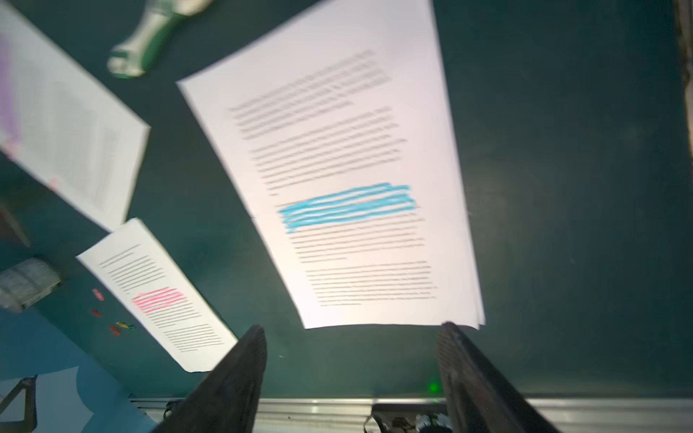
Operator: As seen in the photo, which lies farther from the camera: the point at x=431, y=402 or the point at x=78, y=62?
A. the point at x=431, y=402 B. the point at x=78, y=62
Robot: A.
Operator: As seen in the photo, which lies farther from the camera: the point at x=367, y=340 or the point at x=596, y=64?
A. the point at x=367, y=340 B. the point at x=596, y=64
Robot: A.
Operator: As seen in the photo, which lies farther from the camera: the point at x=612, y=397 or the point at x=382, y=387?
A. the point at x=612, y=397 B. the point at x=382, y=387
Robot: B.
